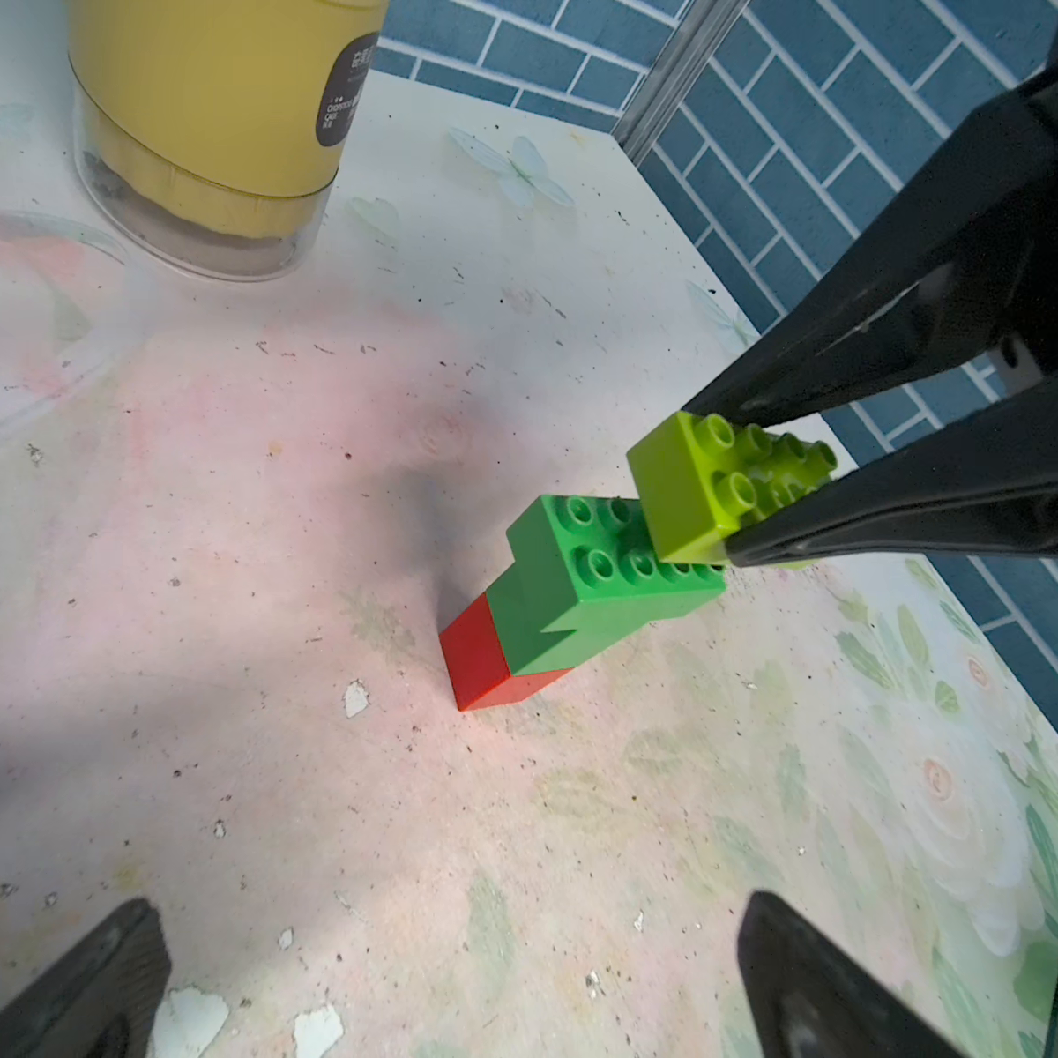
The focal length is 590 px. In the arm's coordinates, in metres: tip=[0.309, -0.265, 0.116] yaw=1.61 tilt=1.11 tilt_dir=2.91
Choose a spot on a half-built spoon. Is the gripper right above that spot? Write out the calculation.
Half-built spoon: at (574, 595)
Where the gripper would land: (283, 936)
Error right in the image ≈ 0.041 m
Error up in the image ≈ 0.067 m
Image right, in the arm's axes = (cos(yaw), sin(yaw)) = (cos(1.61), sin(1.61)) = (-0.039, 0.999)
Image up, in the arm's axes = (-sin(yaw), cos(yaw)) = (-0.999, -0.039)
Move = error right * image right + error up * image up = 0.041 * (-0.039, 0.999) + 0.067 * (-0.999, -0.039) = (-0.069, 0.038) m
Target = tip + move = (0.309, -0.265) + (-0.069, 0.038) = (0.240, -0.227) m
Length of the move = sqrt((-0.069)^2 + 0.038^2) = 0.079 m
Lined up (within 0.02 m)? 0.079 >= 0.02, so no
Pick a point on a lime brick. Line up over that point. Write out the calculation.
Lime brick: at (689, 484)
Where the gripper would land: (283, 936)
Error right in the image ≈ 0.052 m
Error up in the image ≈ 0.083 m
Image right, in the arm's axes = (cos(yaw), sin(yaw)) = (cos(1.61), sin(1.61)) = (-0.039, 0.999)
Image up, in the arm's axes = (-sin(yaw), cos(yaw)) = (-0.999, -0.039)
Move = error right * image right + error up * image up = 0.052 * (-0.039, 0.999) + 0.083 * (-0.999, -0.039) = (-0.085, 0.049) m
Target = tip + move = (0.309, -0.265) + (-0.085, 0.049) = (0.224, -0.216) m
Length of the move = sqrt((-0.085)^2 + 0.049^2) = 0.098 m
Already lined up (within 0.02 m)? 0.098 >= 0.02, so no
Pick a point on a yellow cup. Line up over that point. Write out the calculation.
Yellow cup: at (208, 119)
Where the gripper would land: (283, 936)
Error right in the image ≈ -0.081 m
Error up in the image ≈ 0.235 m
Image right, in the arm's axes = (cos(yaw), sin(yaw)) = (cos(1.61), sin(1.61)) = (-0.039, 0.999)
Image up, in the arm's axes = (-sin(yaw), cos(yaw)) = (-0.999, -0.039)
Move = error right * image right + error up * image up = -0.081 * (-0.039, 0.999) + 0.235 * (-0.999, -0.039) = (-0.232, -0.090) m
Target = tip + move = (0.309, -0.265) + (-0.232, -0.090) = (0.077, -0.355) m
Length of the move = sqrt((-0.232)^2 + (-0.090)^2) = 0.249 m
Already lined up (within 0.02 m)? 0.249 >= 0.02, so no
